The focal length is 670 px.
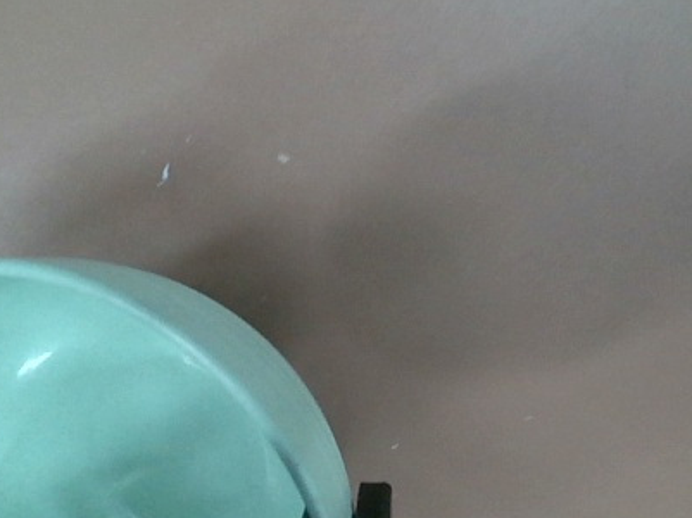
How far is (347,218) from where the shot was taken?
0.32 meters

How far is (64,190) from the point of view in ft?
1.08

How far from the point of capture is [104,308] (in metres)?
0.18

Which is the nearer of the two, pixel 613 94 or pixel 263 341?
pixel 263 341

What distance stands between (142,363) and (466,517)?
22.4 cm

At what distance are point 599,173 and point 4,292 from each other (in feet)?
0.79

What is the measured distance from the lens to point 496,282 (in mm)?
314

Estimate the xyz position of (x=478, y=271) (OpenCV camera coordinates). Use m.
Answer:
(0.063, 0.006, 0.314)

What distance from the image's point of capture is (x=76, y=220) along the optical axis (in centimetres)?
33.1

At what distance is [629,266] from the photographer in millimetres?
304

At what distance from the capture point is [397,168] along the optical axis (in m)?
0.31

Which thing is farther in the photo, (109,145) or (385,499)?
(109,145)

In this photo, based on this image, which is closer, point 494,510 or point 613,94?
point 613,94

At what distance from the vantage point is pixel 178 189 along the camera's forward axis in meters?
0.32

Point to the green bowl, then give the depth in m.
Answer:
(62, 444), 0.193 m

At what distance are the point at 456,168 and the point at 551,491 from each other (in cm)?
17.4

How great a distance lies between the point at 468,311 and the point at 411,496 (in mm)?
105

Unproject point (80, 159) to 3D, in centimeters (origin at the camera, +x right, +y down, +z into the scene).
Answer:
(-12.4, -4.7, 32.4)
